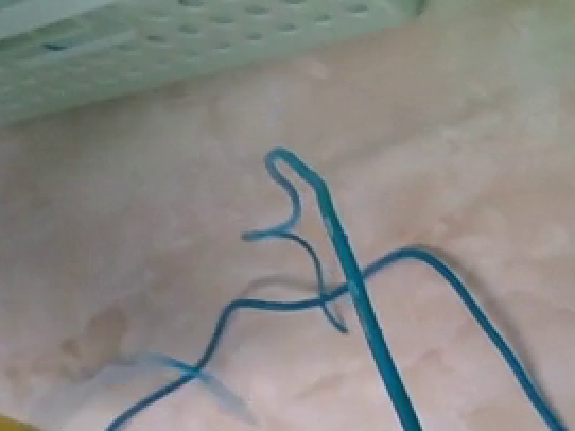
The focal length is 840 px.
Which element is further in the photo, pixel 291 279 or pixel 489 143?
pixel 291 279

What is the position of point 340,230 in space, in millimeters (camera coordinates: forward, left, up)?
(295, -19, -5)

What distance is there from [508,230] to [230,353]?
0.116 m

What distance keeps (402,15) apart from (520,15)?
41mm

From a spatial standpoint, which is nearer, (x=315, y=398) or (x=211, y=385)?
(x=315, y=398)

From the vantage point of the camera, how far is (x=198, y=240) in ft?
1.104

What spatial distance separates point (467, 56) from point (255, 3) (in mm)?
72

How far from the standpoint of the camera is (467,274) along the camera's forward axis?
263mm

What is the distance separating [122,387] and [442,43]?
0.183 m

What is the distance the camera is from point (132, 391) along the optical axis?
1.115ft

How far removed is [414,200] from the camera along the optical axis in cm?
28.1

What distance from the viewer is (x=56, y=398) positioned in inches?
14.39

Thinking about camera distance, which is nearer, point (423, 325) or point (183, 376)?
point (423, 325)

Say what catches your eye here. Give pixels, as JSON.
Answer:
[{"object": "blue cable", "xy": [391, 393]}]

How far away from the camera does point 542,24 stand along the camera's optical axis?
267mm

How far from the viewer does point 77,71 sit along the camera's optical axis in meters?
0.340

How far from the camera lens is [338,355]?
28.6 cm

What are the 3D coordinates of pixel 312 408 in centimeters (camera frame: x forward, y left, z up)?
(28.7, -0.9, -6.7)
